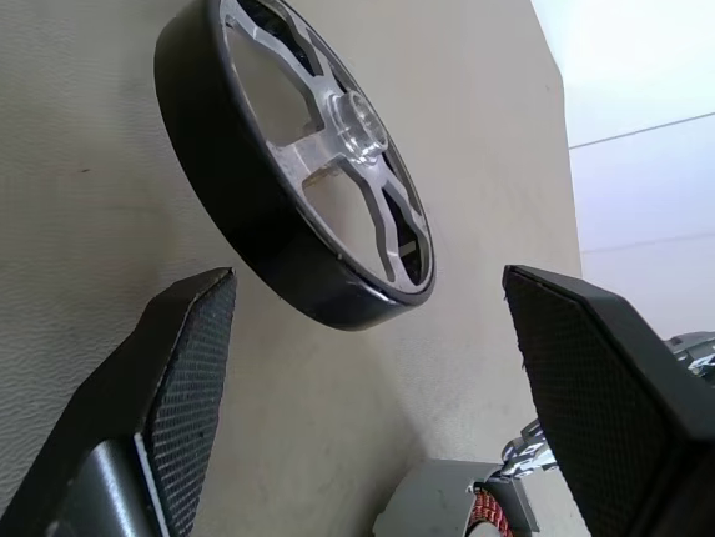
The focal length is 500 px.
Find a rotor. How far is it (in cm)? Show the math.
Position in the image: (297, 149)
Edge pixels: (188, 6), (393, 315)
Size in the image = √((393 − 188)² + (315 − 6)²) = 371 px
Physical size ≈ 8.2 cm
Distance from the camera = focal length × physical size / size in the image = 500 × 8.2 / 371 = 11.1 cm
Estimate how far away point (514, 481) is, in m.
0.147
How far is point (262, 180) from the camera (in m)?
0.092
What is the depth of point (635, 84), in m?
0.655
